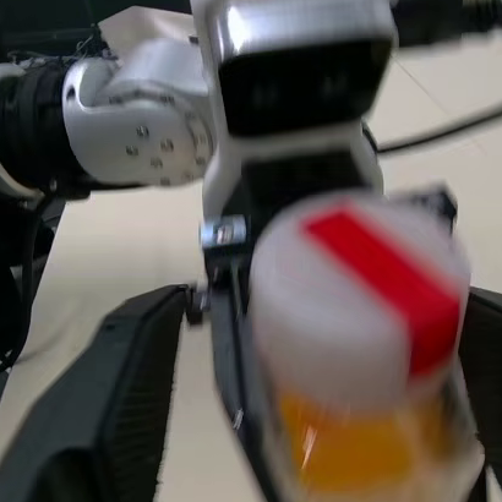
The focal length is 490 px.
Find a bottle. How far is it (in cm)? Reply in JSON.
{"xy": [360, 277], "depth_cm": 8.7}
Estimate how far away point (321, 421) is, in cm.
8.8
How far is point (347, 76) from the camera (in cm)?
11.1
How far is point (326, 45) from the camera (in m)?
0.100
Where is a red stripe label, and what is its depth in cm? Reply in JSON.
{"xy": [425, 305], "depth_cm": 8.3}
